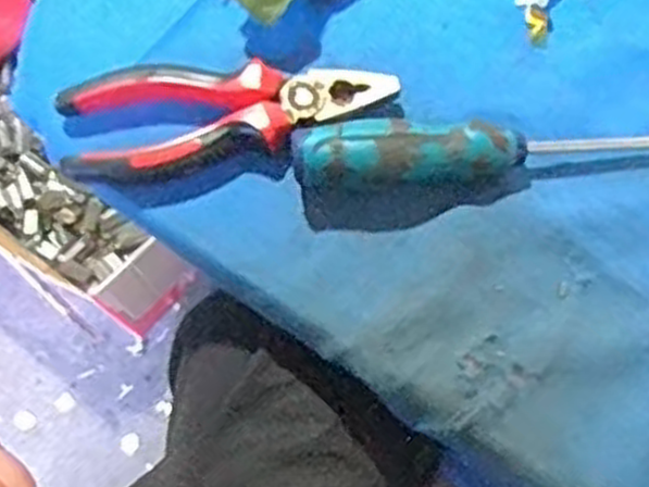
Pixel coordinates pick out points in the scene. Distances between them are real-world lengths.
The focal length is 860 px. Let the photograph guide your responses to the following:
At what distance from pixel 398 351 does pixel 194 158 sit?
0.435 ft

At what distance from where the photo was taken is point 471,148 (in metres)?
0.392

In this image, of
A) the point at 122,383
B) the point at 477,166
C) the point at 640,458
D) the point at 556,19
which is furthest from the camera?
the point at 122,383

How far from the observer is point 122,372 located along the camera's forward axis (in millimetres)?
1055

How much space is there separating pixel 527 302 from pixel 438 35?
0.492 ft

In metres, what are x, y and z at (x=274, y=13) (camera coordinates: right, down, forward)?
(-0.023, -0.110, 0.426)

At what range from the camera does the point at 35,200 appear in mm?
1089

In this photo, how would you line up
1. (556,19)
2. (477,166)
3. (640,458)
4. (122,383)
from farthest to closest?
(122,383), (556,19), (477,166), (640,458)

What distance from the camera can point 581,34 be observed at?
44.0 cm

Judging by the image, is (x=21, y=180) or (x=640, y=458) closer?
(x=640, y=458)

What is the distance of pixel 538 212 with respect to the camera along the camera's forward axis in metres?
0.402

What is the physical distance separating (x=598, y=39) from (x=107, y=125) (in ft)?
0.826

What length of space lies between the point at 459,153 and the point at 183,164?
13.0 cm

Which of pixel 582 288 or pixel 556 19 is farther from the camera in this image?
pixel 556 19

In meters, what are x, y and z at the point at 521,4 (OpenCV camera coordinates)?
(0.102, -0.123, 0.445)

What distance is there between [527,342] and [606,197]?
8.3cm

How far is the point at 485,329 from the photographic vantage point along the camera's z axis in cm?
38.5

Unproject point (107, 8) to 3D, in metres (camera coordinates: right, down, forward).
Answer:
(-0.110, -0.120, 0.463)

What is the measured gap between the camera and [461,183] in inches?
15.68

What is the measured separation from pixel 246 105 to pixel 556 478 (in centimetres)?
22.5

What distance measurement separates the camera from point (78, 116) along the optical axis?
435 mm

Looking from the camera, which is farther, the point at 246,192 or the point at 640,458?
the point at 246,192

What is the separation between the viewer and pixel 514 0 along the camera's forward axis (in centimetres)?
44.7
